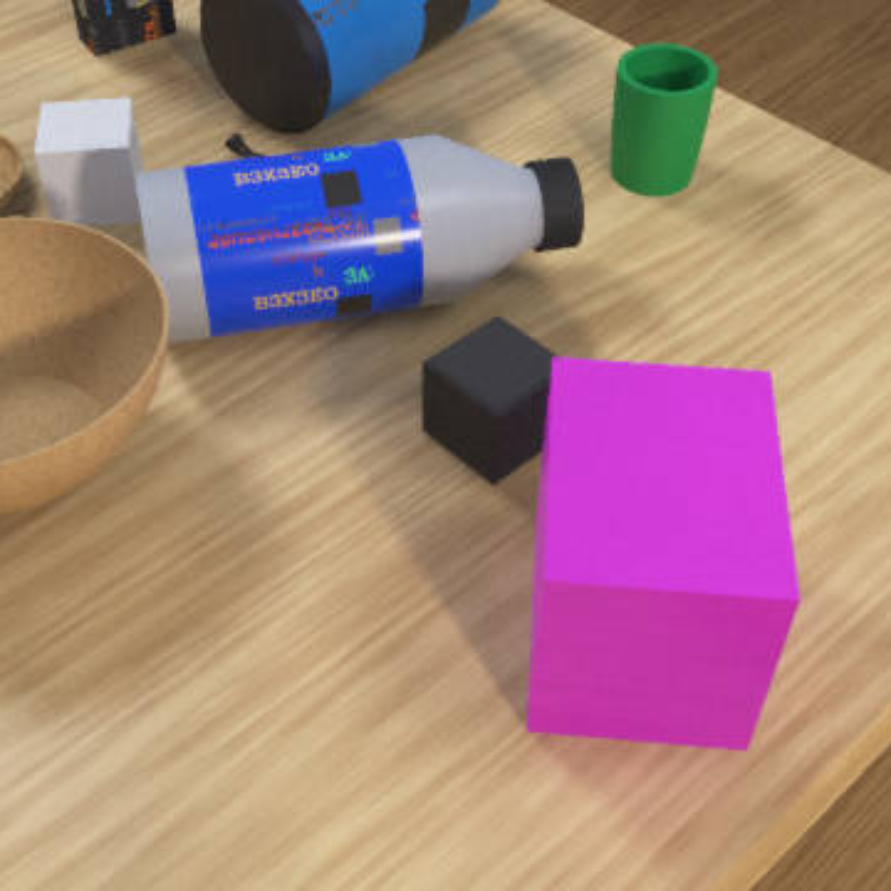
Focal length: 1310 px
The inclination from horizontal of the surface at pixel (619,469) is 0°.
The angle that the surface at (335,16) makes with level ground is 55°.
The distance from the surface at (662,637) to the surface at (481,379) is 4.2 inches.
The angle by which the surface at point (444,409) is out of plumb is 0°.
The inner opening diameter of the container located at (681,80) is 1.2 inches.
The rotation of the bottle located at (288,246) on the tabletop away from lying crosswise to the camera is 14°.
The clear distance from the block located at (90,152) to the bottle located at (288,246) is 1.2 inches.
